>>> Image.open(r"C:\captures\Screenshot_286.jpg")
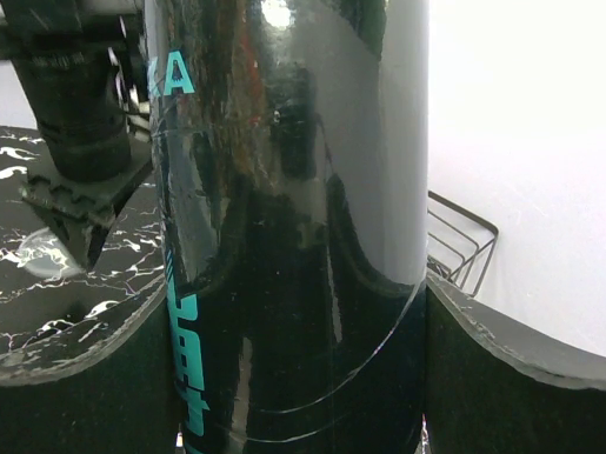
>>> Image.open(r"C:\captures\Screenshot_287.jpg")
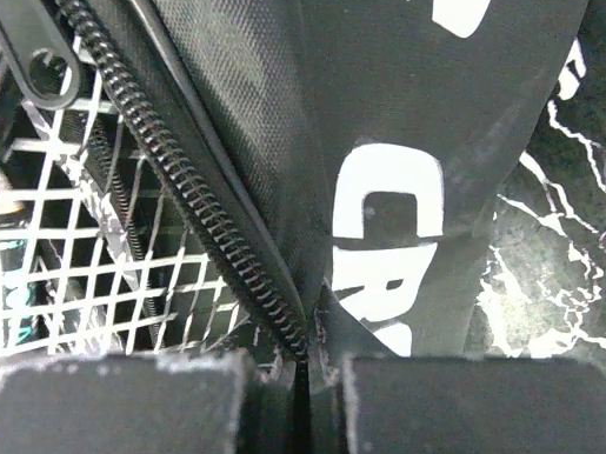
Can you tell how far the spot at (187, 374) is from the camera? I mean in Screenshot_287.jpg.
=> 3.7 centimeters, roughly.
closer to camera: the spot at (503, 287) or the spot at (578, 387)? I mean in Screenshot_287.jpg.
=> The spot at (578, 387) is closer to the camera.
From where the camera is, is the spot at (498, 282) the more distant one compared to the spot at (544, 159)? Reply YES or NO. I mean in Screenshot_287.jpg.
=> YES.
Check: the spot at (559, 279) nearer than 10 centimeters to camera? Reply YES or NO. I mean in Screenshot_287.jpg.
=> NO.
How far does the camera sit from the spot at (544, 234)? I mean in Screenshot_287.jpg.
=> It's roughly 23.3 centimeters from the lens.
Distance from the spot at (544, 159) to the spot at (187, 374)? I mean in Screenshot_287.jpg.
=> About 22.8 centimeters apart.
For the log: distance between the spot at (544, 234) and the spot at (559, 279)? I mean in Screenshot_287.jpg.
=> roughly 2.5 centimeters
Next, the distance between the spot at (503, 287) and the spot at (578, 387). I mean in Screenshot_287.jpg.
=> I get 24.0 centimeters.
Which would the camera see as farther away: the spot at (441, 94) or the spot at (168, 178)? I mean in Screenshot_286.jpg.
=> The spot at (441, 94), by depth.
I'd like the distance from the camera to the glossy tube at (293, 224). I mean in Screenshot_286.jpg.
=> Roughly 8.9 centimeters.
